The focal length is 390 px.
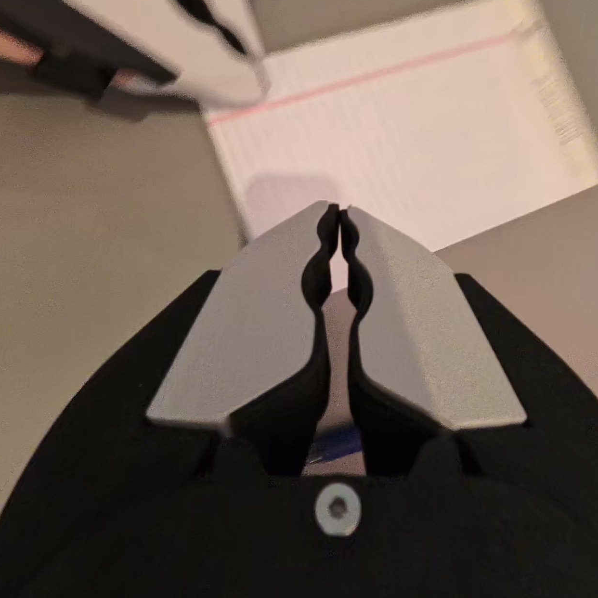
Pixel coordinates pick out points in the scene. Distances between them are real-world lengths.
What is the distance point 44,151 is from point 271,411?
0.610ft

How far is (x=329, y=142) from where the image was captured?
0.194 m

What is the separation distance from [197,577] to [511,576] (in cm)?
3.5

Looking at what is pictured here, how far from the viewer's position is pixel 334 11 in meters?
0.193

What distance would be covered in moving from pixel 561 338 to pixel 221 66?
0.222 meters

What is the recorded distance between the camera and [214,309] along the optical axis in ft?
0.284

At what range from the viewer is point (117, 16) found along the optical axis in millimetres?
121

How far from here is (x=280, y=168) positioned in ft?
0.634

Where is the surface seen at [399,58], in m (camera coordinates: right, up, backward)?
(0.057, 0.136, -0.195)

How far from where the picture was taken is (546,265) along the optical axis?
20.6 centimetres

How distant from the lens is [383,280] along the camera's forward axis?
91 mm

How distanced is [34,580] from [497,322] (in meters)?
0.079

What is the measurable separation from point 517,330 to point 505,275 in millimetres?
147

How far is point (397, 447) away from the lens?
7.4 cm

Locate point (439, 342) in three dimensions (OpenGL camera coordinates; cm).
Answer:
(2.8, -0.8, -7.6)

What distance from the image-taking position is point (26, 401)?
18.9 cm

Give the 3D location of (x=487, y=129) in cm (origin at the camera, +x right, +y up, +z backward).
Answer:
(11.0, 9.8, -20.0)
